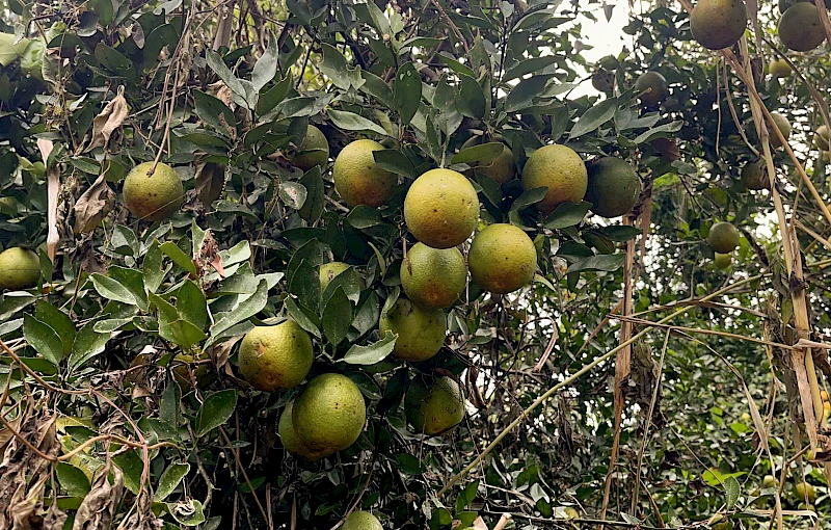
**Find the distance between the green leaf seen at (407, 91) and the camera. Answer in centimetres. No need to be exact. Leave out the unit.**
101

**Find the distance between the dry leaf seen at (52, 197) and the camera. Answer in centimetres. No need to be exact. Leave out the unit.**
111

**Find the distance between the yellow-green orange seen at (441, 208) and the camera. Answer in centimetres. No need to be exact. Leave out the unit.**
97

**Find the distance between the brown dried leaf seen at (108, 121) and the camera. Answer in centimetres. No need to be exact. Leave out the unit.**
110

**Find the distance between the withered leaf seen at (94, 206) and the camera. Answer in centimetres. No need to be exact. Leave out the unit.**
107

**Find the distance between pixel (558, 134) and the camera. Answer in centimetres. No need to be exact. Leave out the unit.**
111

